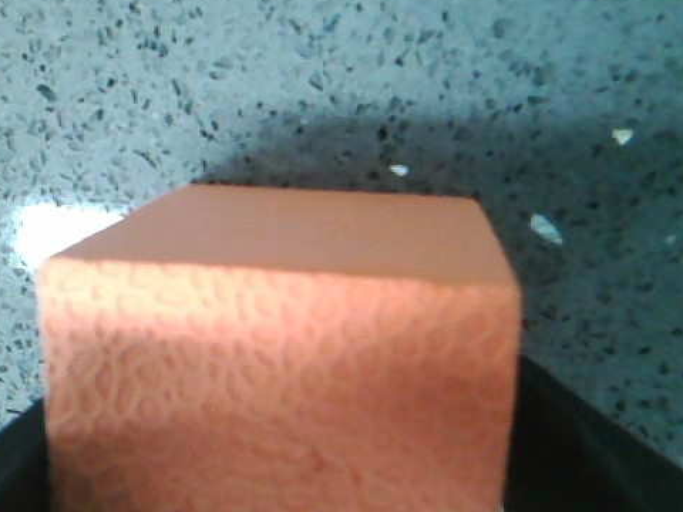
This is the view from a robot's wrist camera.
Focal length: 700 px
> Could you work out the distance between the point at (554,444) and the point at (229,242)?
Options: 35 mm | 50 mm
50 mm
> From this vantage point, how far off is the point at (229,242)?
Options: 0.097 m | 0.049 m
0.097 m
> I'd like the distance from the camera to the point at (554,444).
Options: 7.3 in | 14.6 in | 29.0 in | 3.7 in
3.7 in
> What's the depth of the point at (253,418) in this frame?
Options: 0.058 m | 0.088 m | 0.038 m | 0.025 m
0.088 m
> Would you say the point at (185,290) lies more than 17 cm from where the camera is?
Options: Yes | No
No
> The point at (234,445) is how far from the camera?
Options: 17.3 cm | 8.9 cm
8.9 cm
